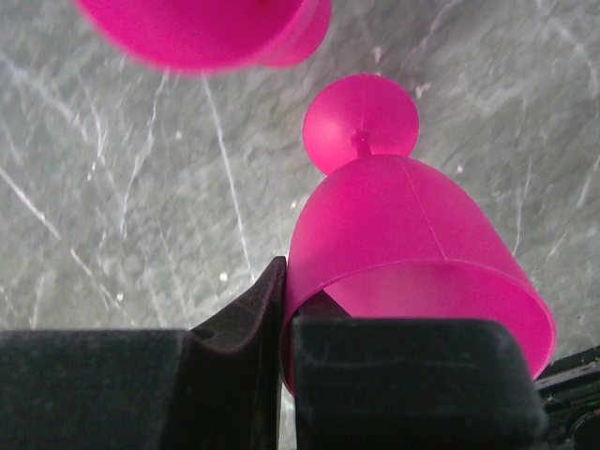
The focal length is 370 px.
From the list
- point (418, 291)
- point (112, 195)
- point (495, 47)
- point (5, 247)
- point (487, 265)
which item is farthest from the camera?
point (5, 247)

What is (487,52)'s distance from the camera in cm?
25.3

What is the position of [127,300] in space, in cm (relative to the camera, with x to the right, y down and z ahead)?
(-17.8, 7.7, 36.2)

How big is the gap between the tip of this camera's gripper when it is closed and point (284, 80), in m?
0.17

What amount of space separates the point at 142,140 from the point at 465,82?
253 mm

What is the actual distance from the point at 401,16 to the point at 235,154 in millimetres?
157

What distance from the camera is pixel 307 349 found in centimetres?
4.1

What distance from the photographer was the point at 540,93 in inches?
10.22

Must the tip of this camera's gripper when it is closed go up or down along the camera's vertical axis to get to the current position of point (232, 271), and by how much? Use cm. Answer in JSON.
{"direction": "down", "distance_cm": 2.8}

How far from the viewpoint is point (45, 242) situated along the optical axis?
34.6 cm

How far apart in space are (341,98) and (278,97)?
0.08 metres

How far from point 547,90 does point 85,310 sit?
1.479 feet

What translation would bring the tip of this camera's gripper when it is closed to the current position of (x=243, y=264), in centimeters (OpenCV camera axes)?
(-5.5, 2.2, 18.5)

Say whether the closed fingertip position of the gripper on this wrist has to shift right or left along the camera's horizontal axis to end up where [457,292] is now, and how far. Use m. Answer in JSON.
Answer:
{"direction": "right", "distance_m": 0.062}

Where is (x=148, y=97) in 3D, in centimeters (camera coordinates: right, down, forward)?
(-12.4, -9.8, 28.7)

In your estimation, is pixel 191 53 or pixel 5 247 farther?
pixel 5 247

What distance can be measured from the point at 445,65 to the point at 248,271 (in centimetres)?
23.0

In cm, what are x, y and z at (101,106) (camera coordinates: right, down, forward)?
(-16.5, -9.3, 29.3)

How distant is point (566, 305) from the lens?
1.043ft

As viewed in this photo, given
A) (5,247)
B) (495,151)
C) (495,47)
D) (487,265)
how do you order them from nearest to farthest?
(487,265)
(495,47)
(495,151)
(5,247)

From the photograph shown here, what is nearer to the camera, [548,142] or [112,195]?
[548,142]

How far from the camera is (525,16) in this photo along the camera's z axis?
243 millimetres

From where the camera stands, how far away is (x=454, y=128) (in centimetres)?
27.4

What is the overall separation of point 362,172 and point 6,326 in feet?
1.47

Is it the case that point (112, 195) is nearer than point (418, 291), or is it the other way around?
point (418, 291)

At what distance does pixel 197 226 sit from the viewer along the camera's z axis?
324 mm

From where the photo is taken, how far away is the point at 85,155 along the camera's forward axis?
0.31 metres
